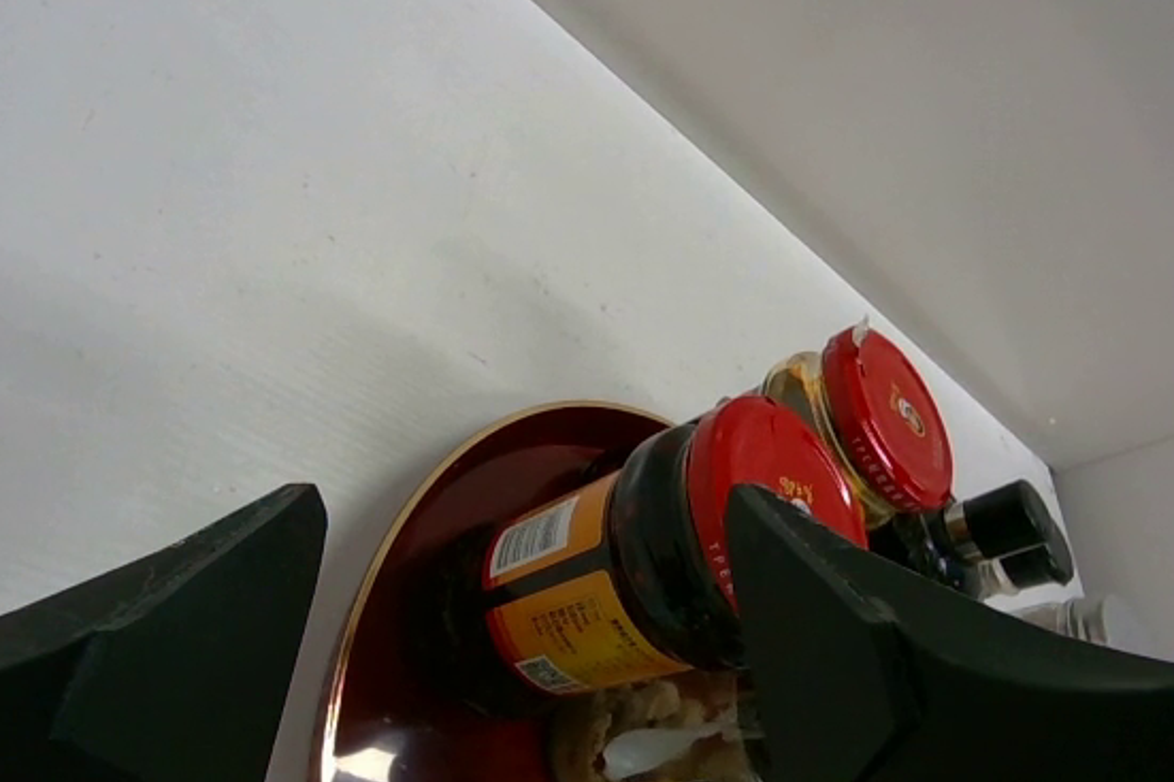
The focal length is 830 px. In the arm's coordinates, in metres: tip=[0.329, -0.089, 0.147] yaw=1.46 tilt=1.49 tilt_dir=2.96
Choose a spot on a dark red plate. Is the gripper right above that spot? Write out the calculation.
Dark red plate: at (399, 748)
Where the gripper would land: (211, 665)
Error right in the picture ≈ 0.059 m
Error up in the picture ≈ -0.016 m
Picture right, in the arm's axes = (cos(yaw), sin(yaw)) = (cos(1.46), sin(1.46)) = (0.111, 0.994)
Picture up, in the arm's axes = (-sin(yaw), cos(yaw)) = (-0.994, 0.111)
Move = error right × picture right + error up × picture up = 0.059 × (0.111, 0.994) + (-0.016) × (-0.994, 0.111) = (0.022, 0.057) m
Goal = tip + move = (0.329, -0.089) + (0.022, 0.057) = (0.351, -0.032) m
Distance to move = √(0.022² + 0.057²) = 0.061 m
Lined up (within 0.02 m)? 0.061 ≥ 0.02, so no
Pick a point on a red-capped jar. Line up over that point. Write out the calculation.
Red-capped jar: at (857, 388)
Where the gripper would land: (211, 665)
Error right in the picture ≈ 0.127 m
Error up in the picture ≈ 0.080 m
Picture right, in the arm's axes = (cos(yaw), sin(yaw)) = (cos(1.46), sin(1.46)) = (0.111, 0.994)
Picture up, in the arm's axes = (-sin(yaw), cos(yaw)) = (-0.994, 0.111)
Move = error right × picture right + error up × picture up = 0.127 × (0.111, 0.994) + 0.080 × (-0.994, 0.111) = (-0.065, 0.135) m
Goal = tip + move = (0.329, -0.089) + (-0.065, 0.135) = (0.264, 0.046) m
Distance to move = √((-0.065)² + 0.135²) = 0.150 m
Lined up to begin with (within 0.02 m)? 0.150 ≥ 0.02, so no
